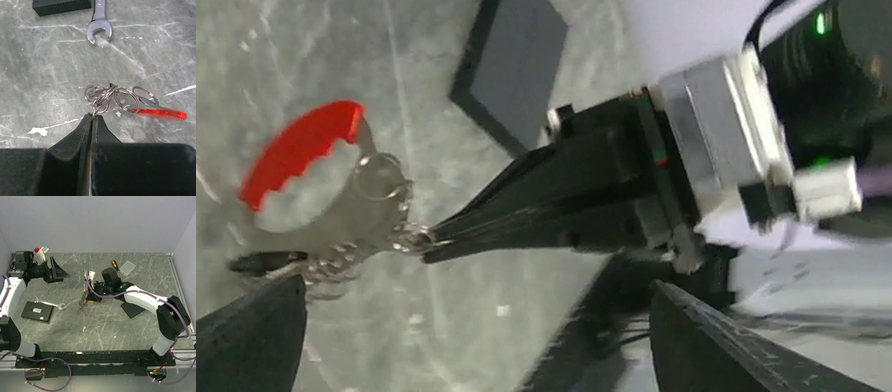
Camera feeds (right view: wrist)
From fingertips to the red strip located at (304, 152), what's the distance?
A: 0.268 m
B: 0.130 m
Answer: A
